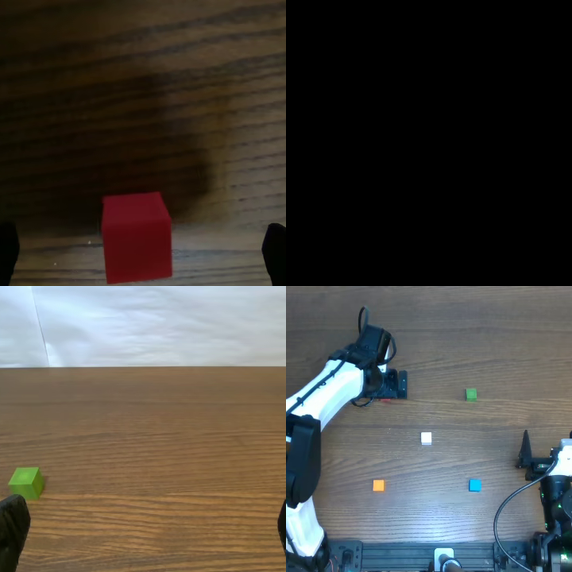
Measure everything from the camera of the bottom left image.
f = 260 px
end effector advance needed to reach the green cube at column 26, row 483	0.150 meters.
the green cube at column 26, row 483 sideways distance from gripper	0.142 meters left.
